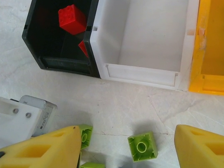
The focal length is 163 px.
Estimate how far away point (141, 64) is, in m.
0.25
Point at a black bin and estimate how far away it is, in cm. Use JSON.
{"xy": [64, 62], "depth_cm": 25.4}
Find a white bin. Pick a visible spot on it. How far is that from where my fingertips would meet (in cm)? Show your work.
Where the fingertips would meet: at (127, 133), depth ~ 9.3 cm
White bin: at (139, 78), depth ~ 21.5 cm
Ahead = object depth - fingertip depth = 21.5 - 9.3 = 12.2 cm
Right of the fingertips ~ 1.8 cm
Down from the fingertips ~ -2.7 cm
Total distance = sqrt(ahead**2 + right**2 + down**2) = sqrt(12.2**2 + 1.8**2 + (-2.7)**2) = 12.6 cm
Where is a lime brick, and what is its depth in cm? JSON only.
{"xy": [142, 146], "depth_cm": 21.9}
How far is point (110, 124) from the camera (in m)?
0.26
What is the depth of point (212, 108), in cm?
21.4
